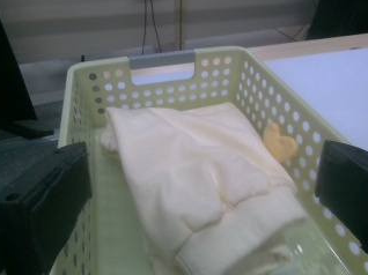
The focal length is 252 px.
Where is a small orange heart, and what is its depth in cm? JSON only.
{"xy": [279, 142], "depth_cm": 23.8}
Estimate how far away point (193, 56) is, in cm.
30.0
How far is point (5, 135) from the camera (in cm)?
123.8
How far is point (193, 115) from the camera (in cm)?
29.4
